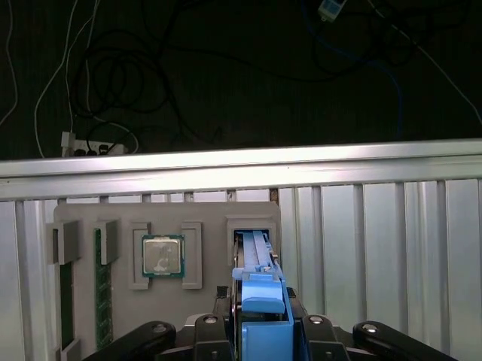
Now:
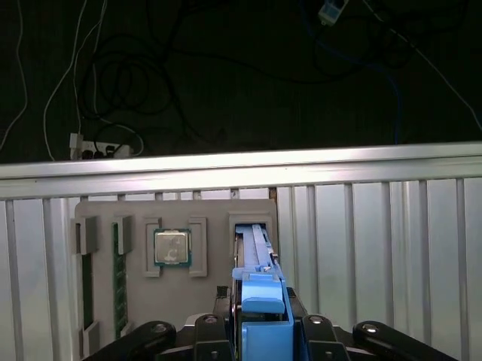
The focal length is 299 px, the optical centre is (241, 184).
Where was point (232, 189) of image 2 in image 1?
[228, 191]
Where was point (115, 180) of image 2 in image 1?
[99, 180]
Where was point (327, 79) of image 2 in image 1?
[327, 76]
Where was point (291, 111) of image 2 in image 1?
[290, 109]
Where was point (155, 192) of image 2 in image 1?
[142, 194]
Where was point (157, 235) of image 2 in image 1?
[145, 242]
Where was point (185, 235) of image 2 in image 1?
[177, 242]
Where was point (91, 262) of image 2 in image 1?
[72, 272]
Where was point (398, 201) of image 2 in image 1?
[413, 204]
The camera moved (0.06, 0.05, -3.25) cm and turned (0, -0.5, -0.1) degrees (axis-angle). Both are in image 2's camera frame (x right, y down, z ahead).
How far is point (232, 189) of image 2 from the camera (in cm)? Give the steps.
Match in image 1: (228, 191)
Lens distortion: small
Corrected for the turn = (228, 191) rotated by (0, 0.5, 0.1) degrees = (231, 191)
Disparity in y = 191 - 189 = 2 px, too small to triangulate
Estimated depth ≈ 31.5 cm
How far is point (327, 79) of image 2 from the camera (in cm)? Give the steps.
Match in image 1: (327, 76)
Lens distortion: small
Corrected for the turn = (327, 76) rotated by (0, 0.5, 0.1) degrees = (330, 76)
Disparity in x = 330 - 327 = 3 px, too small to triangulate
Estimated depth ≈ 115.2 cm
